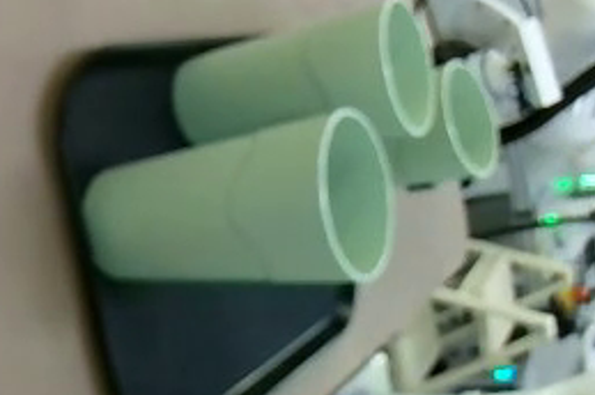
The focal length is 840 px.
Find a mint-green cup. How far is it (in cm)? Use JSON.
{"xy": [286, 203], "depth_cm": 39.0}
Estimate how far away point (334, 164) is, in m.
0.46
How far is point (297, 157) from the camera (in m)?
0.39
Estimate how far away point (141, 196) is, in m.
0.45
